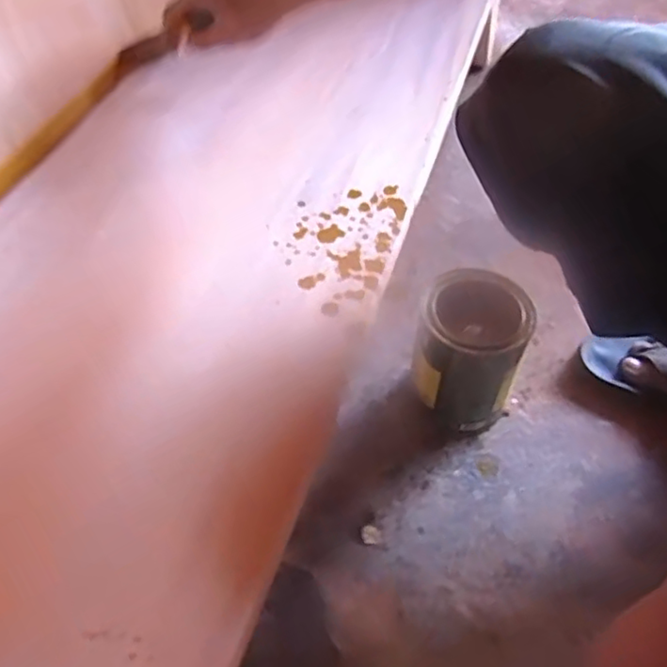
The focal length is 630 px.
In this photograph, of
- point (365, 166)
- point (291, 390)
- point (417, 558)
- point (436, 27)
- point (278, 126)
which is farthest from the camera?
point (436, 27)

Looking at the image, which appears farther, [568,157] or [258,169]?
[258,169]

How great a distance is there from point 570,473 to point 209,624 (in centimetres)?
38.6

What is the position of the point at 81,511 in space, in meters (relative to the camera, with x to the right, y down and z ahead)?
(-0.163, 0.116, 0.430)

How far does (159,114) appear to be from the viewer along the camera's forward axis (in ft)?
2.368

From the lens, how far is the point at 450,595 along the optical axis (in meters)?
0.544

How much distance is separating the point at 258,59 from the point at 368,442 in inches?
19.04

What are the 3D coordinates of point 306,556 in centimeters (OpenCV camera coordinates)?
(-2.3, 19.8, 56.4)

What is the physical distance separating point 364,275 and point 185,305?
15.3 centimetres

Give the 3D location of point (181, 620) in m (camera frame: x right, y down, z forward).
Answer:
(-0.090, 0.171, 0.385)

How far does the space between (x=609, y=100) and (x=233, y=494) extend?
1.216 ft

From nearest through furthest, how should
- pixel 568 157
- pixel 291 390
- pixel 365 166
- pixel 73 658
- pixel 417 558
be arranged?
pixel 73 658
pixel 568 157
pixel 291 390
pixel 417 558
pixel 365 166

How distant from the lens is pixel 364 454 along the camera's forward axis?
625 millimetres

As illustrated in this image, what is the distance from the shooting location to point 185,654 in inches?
14.66

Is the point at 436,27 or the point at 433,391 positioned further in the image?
the point at 436,27

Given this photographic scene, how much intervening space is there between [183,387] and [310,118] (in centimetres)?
37.8

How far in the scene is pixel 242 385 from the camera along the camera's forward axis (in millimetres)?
496

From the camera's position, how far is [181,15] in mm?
662

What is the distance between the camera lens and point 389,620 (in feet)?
1.740

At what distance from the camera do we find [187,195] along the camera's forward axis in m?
0.638

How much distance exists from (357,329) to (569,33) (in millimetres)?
266

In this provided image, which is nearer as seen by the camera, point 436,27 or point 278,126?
point 278,126

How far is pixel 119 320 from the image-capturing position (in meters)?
0.528
